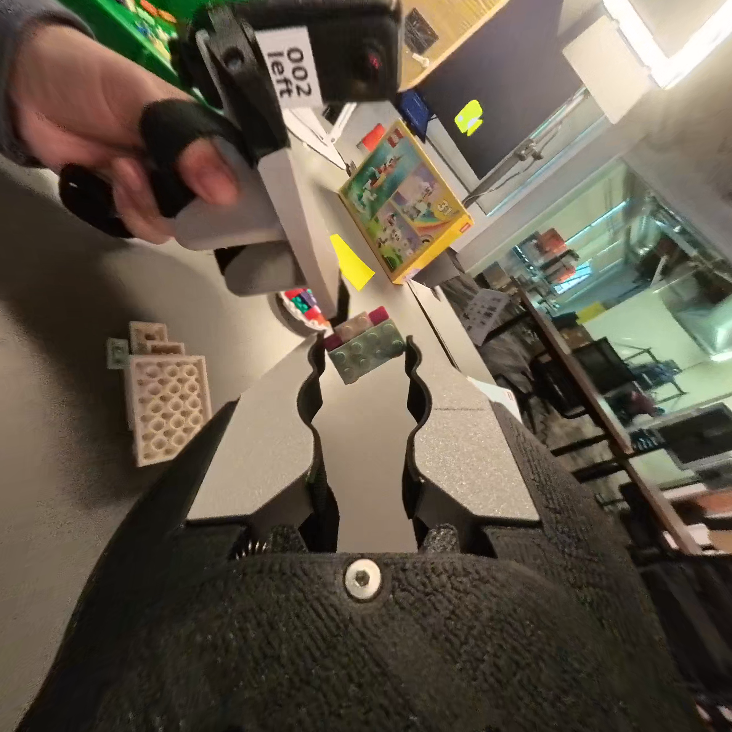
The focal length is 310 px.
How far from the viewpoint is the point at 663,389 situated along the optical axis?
489.8 centimetres

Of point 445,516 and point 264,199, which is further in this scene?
point 264,199

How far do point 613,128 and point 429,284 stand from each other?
5535 millimetres

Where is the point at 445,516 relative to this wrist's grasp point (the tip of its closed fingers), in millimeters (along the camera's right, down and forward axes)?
(18, 46, -86)

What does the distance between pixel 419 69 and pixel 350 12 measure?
0.433 metres

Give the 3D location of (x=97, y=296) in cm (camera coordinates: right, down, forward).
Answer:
(-14.2, -3.7, 16.3)

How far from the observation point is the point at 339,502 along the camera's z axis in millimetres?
204

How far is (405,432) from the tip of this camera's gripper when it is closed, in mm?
170

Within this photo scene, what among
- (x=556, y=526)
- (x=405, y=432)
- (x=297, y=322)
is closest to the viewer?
(x=556, y=526)

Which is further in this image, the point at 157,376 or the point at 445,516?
the point at 157,376

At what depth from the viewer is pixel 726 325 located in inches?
181.06

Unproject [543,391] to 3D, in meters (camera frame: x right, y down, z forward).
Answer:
(1.527, 0.218, 2.642)

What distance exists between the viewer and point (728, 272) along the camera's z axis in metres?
4.249

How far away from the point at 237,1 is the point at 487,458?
0.803 ft

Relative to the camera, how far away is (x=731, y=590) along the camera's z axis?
1.262 metres

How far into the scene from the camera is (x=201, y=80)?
0.573 ft

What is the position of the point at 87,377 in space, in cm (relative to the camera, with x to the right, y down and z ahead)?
(-12.8, 0.5, 14.1)

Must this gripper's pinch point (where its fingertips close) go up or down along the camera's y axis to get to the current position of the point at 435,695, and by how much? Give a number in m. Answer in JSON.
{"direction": "down", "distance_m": 0.055}

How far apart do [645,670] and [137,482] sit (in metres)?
0.166

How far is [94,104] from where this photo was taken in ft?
0.426

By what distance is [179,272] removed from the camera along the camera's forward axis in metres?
0.209

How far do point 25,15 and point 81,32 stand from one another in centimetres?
2.5

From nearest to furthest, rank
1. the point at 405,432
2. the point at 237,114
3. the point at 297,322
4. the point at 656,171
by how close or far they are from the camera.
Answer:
the point at 237,114, the point at 297,322, the point at 405,432, the point at 656,171

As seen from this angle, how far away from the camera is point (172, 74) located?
24.3 cm

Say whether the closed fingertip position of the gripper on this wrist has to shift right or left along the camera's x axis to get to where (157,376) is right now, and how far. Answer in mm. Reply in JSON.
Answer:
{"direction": "left", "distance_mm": 96}

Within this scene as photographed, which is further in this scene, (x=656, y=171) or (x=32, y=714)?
(x=656, y=171)

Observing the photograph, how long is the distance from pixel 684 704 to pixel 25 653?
0.161 metres
